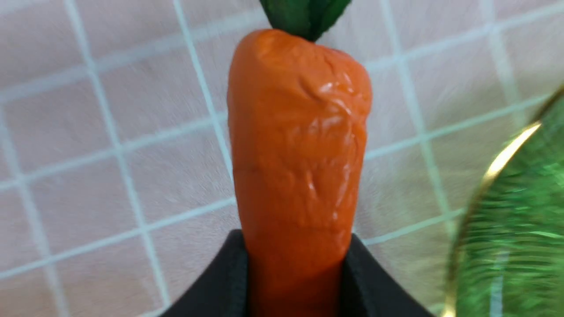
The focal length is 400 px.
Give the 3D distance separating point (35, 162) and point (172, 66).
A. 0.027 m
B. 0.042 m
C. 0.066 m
C
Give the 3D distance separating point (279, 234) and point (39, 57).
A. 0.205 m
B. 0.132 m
B
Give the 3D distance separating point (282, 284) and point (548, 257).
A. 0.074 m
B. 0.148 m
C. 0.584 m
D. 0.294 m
B
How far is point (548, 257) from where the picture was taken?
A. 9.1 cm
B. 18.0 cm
B
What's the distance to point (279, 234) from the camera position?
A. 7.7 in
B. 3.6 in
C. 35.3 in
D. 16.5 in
B
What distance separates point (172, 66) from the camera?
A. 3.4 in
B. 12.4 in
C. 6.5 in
C
